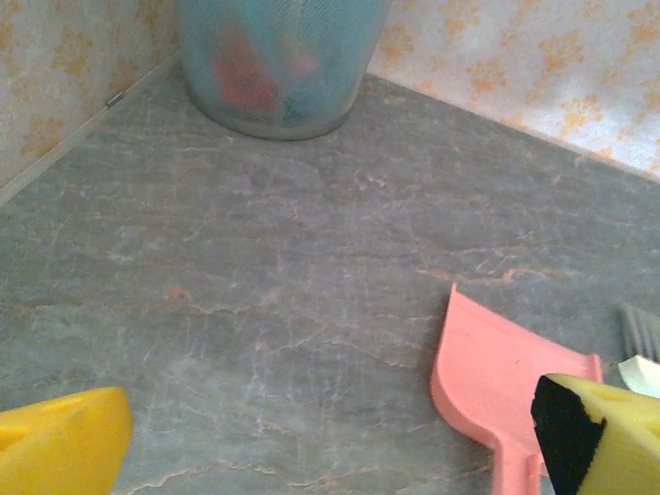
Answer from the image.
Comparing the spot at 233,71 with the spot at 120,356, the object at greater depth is the spot at 233,71.
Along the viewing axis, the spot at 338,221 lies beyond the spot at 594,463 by 33.2 centimeters.
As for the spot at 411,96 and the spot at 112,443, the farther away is the spot at 411,96.
